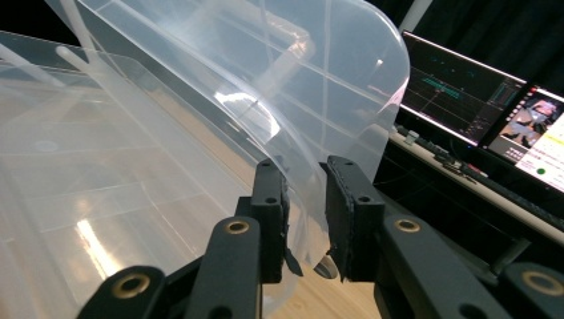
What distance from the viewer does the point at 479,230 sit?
1658 mm

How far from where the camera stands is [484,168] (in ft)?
4.698

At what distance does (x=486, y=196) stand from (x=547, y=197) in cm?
59.9

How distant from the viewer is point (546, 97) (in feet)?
4.093

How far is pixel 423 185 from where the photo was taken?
1.763 metres

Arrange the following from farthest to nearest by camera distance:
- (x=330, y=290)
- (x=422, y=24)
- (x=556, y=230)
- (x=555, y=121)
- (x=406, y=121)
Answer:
(x=422, y=24), (x=406, y=121), (x=555, y=121), (x=556, y=230), (x=330, y=290)

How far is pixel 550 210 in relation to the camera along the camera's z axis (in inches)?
51.63

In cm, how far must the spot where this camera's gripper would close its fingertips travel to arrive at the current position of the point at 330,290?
32.3

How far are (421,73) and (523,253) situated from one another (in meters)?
0.984

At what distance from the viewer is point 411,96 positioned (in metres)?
1.560

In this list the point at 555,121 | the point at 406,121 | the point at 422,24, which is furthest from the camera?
the point at 422,24

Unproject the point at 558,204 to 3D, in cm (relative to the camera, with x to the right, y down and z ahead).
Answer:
(124.7, 20.1, 129.7)

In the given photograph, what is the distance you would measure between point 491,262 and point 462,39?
1.244m

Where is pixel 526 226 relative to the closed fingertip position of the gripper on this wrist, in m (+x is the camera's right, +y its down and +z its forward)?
(0.776, 0.209, 0.808)

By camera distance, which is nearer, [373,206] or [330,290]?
[373,206]

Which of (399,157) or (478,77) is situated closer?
(399,157)

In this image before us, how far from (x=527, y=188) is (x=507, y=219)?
579 millimetres

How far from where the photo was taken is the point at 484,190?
108.6 cm

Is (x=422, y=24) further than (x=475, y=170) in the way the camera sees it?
Yes

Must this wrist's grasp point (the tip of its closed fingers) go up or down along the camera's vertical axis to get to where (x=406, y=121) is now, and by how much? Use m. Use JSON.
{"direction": "up", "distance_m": 0.216}

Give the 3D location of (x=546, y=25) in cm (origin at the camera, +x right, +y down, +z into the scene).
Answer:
(131.9, -66.7, 143.7)

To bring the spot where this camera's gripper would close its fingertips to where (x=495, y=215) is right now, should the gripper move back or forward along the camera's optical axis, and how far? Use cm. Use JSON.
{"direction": "forward", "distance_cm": 84.0}

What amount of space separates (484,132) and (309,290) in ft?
4.664

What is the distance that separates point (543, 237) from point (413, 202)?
0.912 metres

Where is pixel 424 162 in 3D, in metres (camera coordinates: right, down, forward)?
(0.515, 0.012, 1.035)

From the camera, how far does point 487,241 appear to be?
1629mm

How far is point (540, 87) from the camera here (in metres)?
1.261
